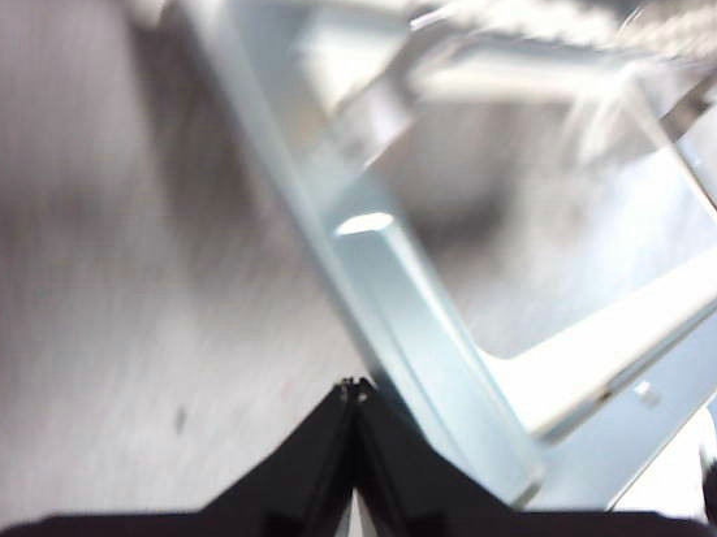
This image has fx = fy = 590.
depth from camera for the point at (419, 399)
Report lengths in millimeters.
roughly 164 mm
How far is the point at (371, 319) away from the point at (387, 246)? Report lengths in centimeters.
roughly 3 cm
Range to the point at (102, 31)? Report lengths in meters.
roughly 0.19 m
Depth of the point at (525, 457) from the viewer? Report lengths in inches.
roughly 7 in
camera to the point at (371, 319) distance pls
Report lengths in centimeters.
roughly 17 cm
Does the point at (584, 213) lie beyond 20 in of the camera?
no
